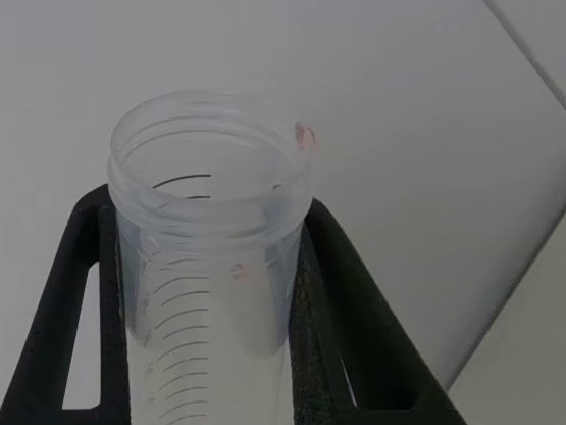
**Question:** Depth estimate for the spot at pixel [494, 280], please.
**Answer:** About 45.8 cm

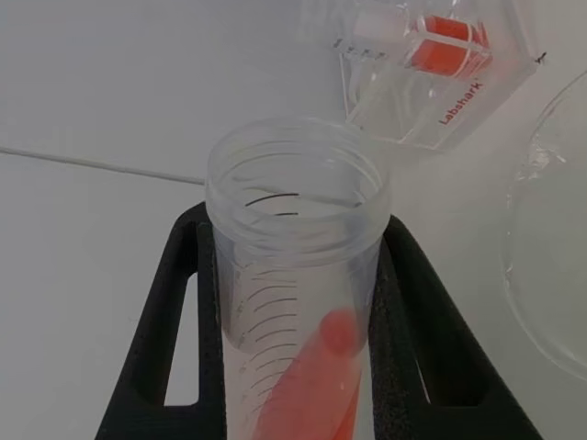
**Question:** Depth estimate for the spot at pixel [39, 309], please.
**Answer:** About 34.5 cm

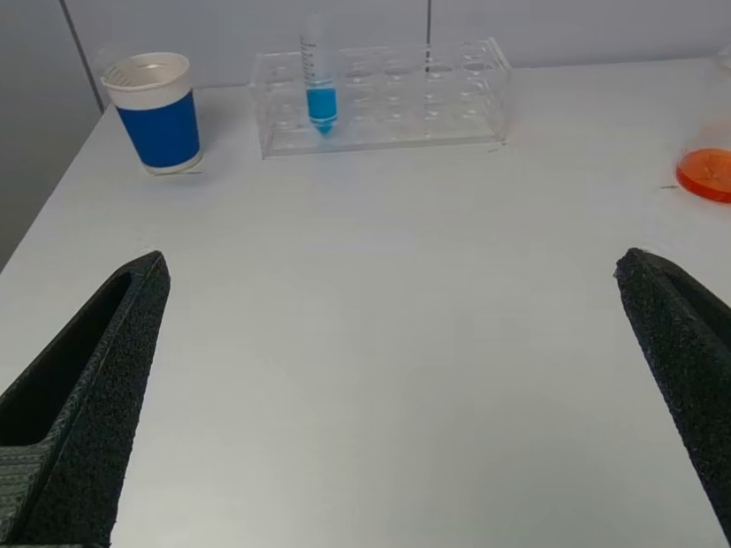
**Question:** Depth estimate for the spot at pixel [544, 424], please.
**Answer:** About 33.3 cm

